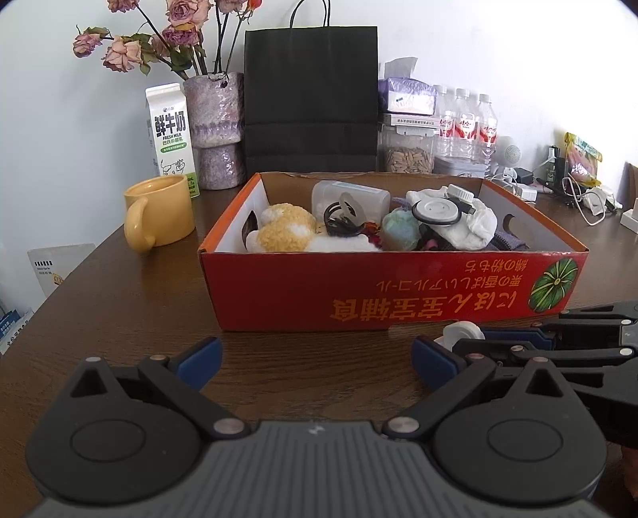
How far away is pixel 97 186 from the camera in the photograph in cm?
65.0

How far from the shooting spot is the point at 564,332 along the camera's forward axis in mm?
137

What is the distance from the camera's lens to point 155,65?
0.51m

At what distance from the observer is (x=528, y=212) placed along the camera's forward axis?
0.28 m

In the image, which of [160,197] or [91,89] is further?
[91,89]

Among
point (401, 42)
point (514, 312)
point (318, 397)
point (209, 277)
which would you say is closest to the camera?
point (318, 397)

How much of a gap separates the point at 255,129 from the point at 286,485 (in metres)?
0.57

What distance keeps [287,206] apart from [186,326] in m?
0.14

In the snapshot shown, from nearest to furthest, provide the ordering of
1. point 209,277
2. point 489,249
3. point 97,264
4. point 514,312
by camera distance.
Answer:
point 209,277 < point 514,312 < point 489,249 < point 97,264

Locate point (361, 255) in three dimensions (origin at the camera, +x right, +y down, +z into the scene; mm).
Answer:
(27, -6, 182)

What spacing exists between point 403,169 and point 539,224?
0.33 metres

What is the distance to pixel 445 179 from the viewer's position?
14.86 inches

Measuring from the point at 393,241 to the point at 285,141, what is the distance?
34.9cm

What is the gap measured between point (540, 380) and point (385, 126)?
53.0 cm

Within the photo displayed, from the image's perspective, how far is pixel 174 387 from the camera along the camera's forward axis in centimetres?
7.3

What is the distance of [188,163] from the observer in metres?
0.50

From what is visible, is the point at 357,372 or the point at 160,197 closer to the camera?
the point at 357,372

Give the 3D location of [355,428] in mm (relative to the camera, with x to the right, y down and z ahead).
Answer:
(8, 36, 58)

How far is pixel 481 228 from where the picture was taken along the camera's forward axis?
0.24 meters

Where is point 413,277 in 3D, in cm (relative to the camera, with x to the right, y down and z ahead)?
(6.4, 0.8, 19.2)

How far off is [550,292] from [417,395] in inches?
6.28

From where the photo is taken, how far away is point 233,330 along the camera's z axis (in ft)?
0.72

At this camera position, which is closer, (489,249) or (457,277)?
(457,277)
